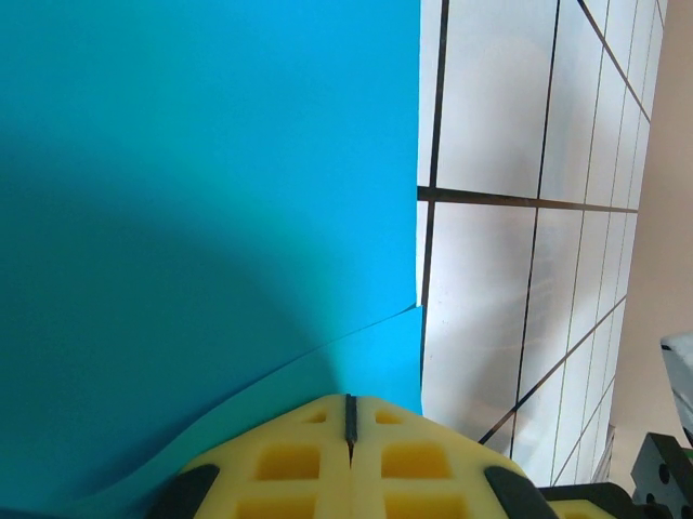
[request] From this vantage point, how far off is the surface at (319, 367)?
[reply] roughly 9.1 cm
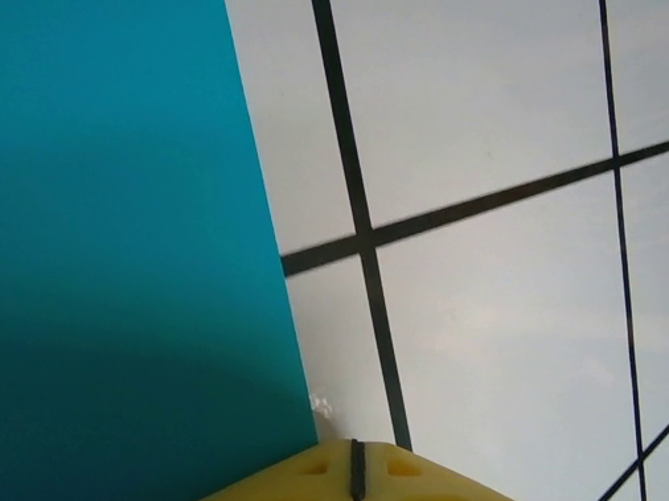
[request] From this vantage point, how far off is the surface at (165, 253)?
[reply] roughly 7.2 cm
